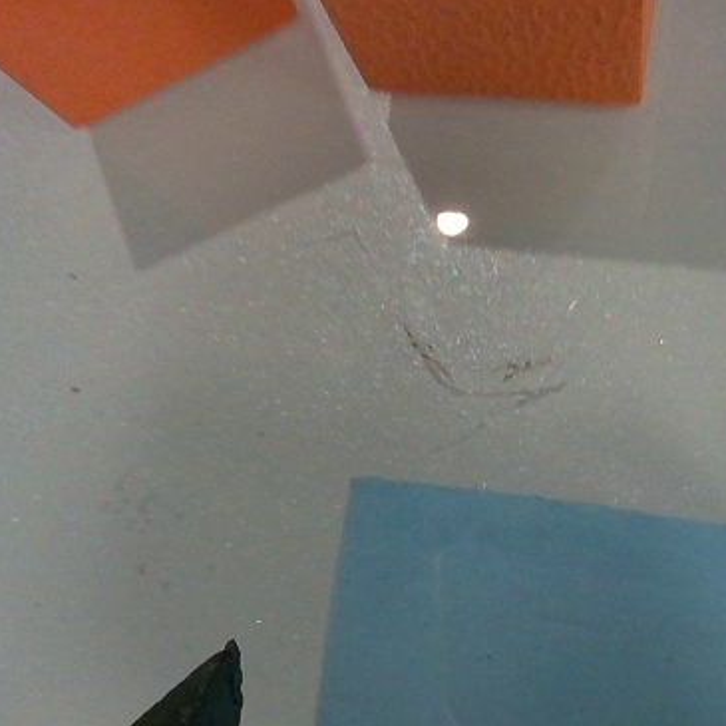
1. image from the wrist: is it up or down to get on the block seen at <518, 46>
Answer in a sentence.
To point right at the block seen at <518, 46>, the image-frame shift for the gripper is up.
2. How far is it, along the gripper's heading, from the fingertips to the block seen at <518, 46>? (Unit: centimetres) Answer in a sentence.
To be level with the block seen at <518, 46>, the gripper must still advance 9.8 centimetres.
